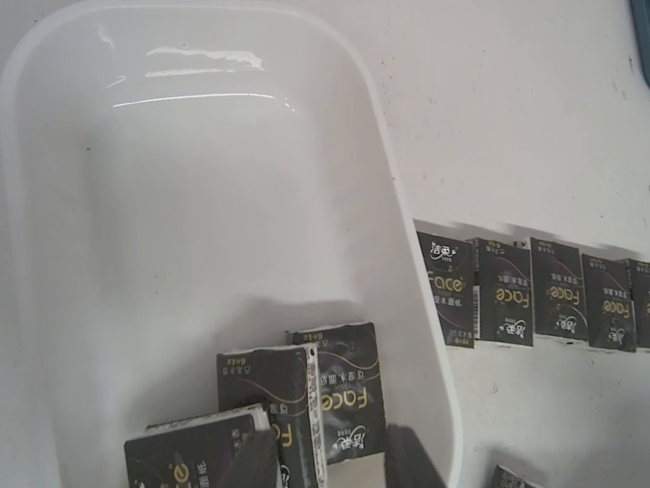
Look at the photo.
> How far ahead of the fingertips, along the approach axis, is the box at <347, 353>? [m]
0.099 meters
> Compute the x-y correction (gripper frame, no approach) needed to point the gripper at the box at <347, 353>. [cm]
2.8 centimeters to the right and 8.5 centimeters down
